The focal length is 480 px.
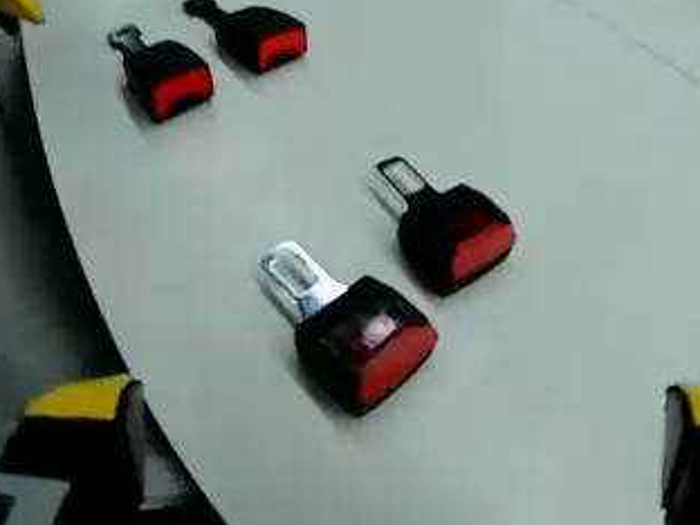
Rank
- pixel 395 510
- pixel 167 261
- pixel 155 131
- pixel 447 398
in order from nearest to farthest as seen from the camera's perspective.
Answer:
pixel 395 510
pixel 447 398
pixel 167 261
pixel 155 131

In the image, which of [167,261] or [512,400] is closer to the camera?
[512,400]

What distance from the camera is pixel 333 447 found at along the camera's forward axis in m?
0.203

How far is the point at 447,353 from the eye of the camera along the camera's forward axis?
0.233 meters

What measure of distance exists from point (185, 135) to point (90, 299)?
0.129m

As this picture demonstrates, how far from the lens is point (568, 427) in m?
0.213

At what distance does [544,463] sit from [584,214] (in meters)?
0.173

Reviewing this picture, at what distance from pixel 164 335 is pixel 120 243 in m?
0.065

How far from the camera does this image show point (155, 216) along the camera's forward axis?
260mm

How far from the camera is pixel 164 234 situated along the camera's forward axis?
255 millimetres

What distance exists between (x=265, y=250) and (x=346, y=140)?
102 mm

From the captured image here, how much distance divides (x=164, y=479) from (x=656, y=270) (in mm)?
312

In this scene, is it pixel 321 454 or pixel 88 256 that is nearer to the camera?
pixel 321 454

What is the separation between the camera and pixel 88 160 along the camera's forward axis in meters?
0.278

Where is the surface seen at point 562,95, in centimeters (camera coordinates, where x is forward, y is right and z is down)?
(37.1, 18.9, -14.4)

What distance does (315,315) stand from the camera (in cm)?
21.6

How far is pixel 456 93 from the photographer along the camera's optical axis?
354mm

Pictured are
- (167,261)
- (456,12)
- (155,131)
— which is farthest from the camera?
(456,12)

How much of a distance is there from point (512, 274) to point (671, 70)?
41.2cm

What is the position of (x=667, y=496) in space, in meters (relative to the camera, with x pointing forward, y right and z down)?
(0.074, 0.064, 0.053)

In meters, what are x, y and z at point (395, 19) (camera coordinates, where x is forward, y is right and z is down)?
(0.414, 0.043, -0.234)

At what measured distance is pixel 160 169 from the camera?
0.922 ft

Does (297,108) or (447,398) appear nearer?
(447,398)
